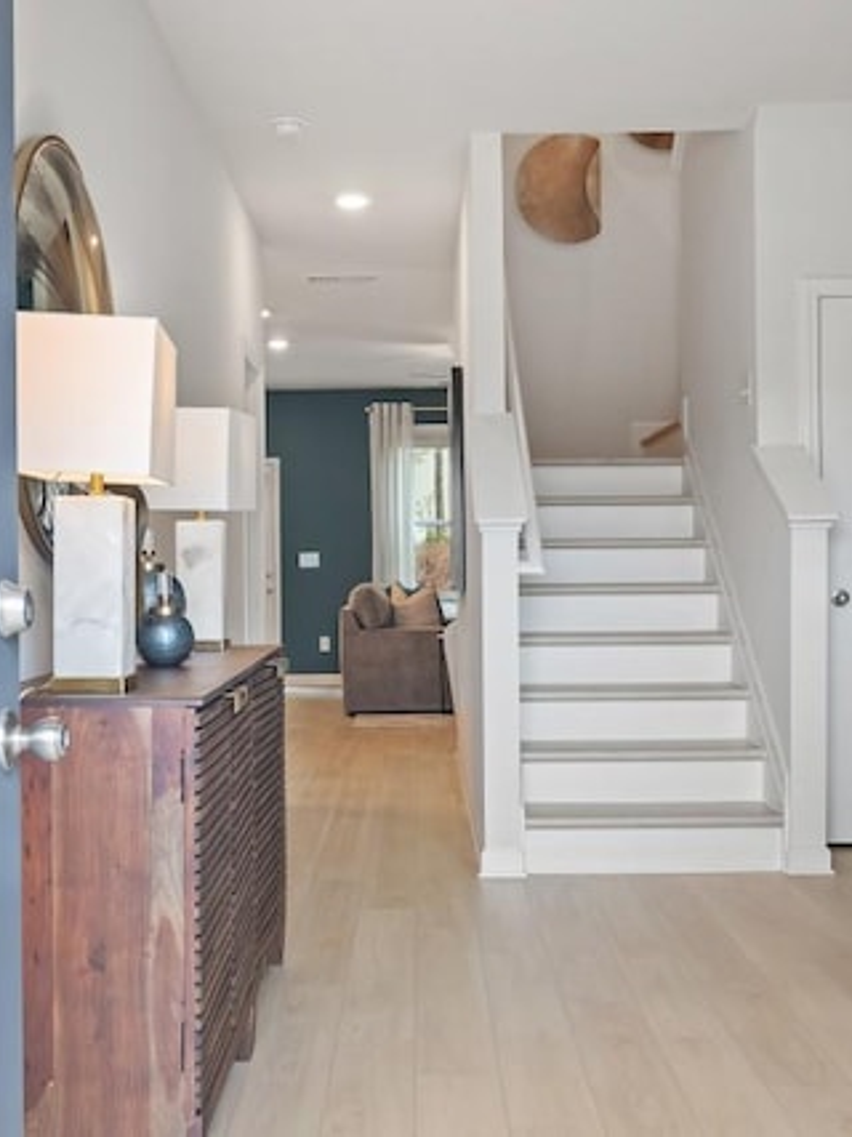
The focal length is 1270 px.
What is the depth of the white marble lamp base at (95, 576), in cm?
213.9
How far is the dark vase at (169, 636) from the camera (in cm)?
261.3
